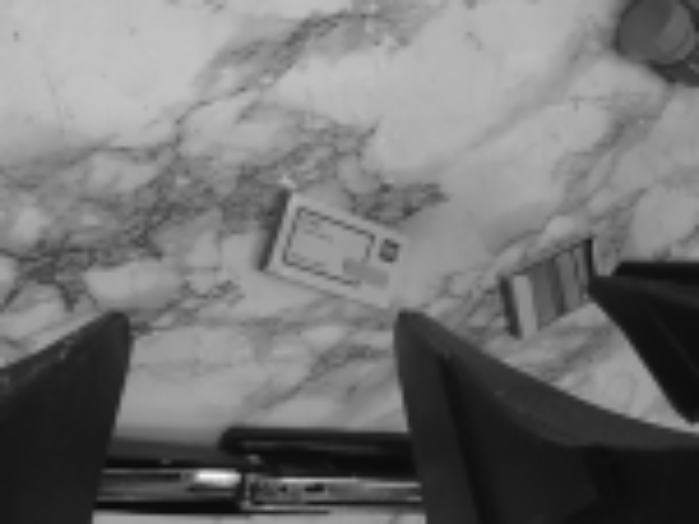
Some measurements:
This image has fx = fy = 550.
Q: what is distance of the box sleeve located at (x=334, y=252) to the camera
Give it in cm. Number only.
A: 26.0
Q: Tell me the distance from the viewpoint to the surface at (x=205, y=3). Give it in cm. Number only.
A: 22.8
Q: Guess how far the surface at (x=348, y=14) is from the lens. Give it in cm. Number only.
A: 25.9
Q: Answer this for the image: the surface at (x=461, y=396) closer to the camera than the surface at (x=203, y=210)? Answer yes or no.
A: Yes
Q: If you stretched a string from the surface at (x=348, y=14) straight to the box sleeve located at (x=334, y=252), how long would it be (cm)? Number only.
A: 11.3
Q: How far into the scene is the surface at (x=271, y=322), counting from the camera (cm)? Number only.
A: 26.0
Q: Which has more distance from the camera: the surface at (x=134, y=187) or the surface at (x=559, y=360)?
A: surface at (x=559, y=360)
